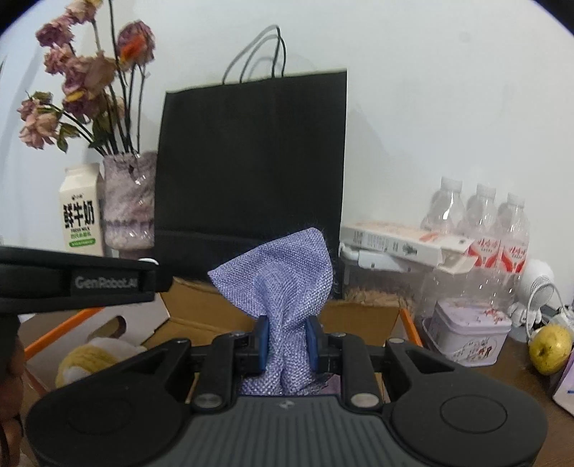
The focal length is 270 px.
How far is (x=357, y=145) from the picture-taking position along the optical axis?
0.36 m

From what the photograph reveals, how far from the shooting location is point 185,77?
0.38 meters

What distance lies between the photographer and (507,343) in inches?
11.70

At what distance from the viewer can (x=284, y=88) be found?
254 mm

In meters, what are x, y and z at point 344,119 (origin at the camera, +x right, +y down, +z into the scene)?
(0.058, -0.142, 0.240)

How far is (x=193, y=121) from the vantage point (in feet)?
0.96

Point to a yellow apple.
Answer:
[551,348]

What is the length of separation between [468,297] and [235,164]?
367mm

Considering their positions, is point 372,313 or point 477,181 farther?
point 477,181

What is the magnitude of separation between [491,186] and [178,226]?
474 mm

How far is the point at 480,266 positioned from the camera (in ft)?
1.02

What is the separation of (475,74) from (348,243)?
36.3 centimetres

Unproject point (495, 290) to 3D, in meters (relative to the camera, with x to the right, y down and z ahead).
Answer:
(0.319, 0.047, 0.314)

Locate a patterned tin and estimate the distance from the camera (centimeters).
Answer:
(470, 334), 25.1 centimeters

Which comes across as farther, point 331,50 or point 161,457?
point 331,50

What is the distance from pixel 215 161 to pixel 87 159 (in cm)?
45.4

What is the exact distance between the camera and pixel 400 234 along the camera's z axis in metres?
0.28

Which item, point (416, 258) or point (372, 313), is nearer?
point (416, 258)

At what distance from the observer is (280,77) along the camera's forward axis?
0.829 ft
